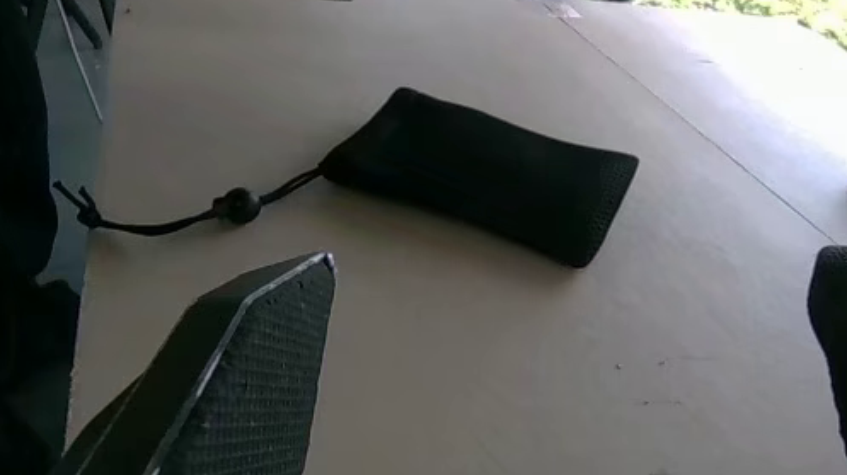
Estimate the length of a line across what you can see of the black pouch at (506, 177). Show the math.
Actual size ~ 14.4 cm
Edge pixels: (363, 127), (613, 215)
Apparent size = sqrt((613 - 363)**2 + (215 - 127)**2) = 265 px
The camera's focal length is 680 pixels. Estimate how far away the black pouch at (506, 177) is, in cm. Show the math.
Depth = focal length * actual size / apparent size = 680 * 14.4 / 265 = 37.0 cm
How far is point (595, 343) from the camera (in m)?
0.28
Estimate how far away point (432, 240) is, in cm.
32.4
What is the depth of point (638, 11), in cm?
80.6
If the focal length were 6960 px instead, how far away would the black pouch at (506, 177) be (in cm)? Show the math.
Depth = focal length * actual size / apparent size = 6960 * 14.4 / 265 = 378.2 cm
